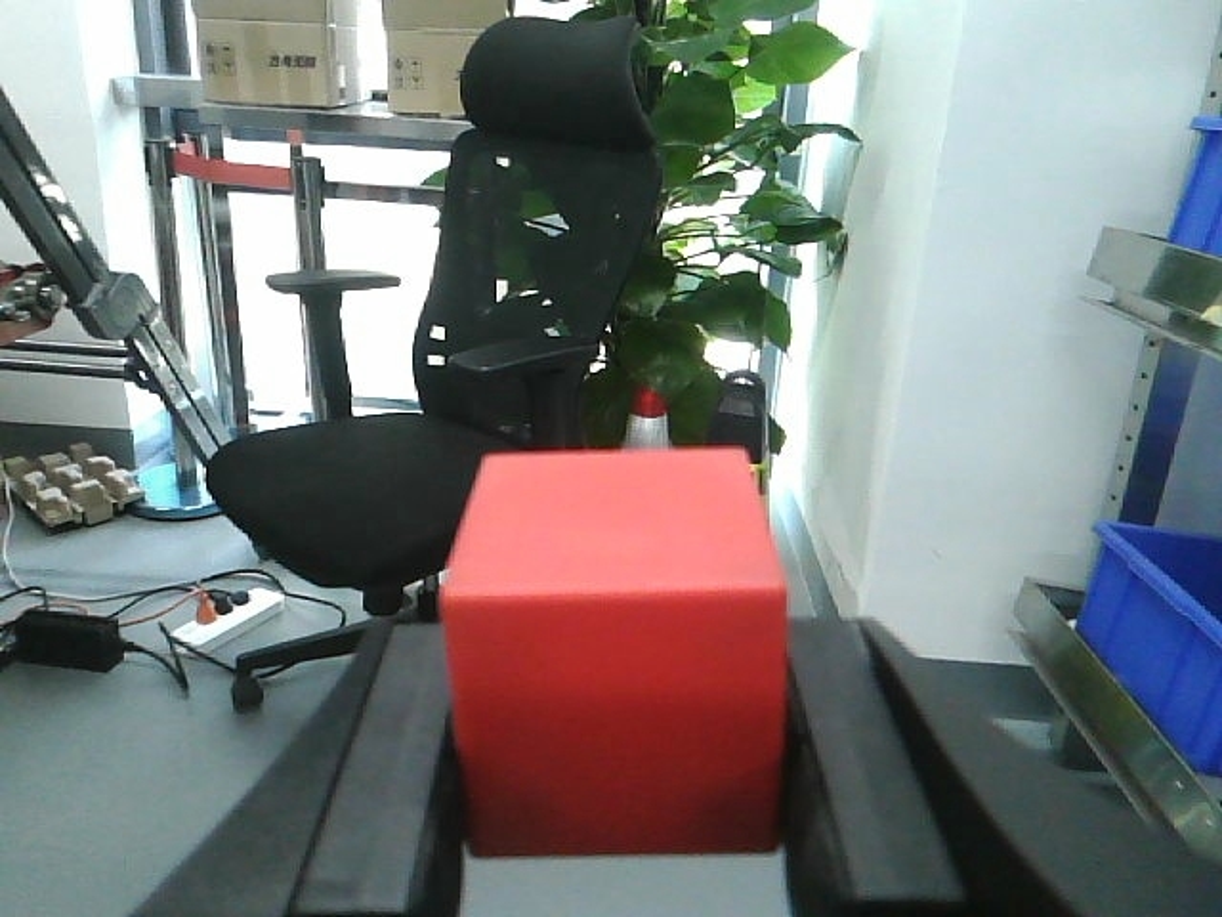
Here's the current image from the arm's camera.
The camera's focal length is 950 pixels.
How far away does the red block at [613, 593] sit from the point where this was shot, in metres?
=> Roughly 0.086 m.
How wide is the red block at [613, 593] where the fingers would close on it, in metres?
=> Somewhere near 0.032 m.
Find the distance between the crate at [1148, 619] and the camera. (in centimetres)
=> That's 120.8 cm.
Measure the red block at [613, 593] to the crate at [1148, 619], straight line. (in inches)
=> Close to 52.5 in.
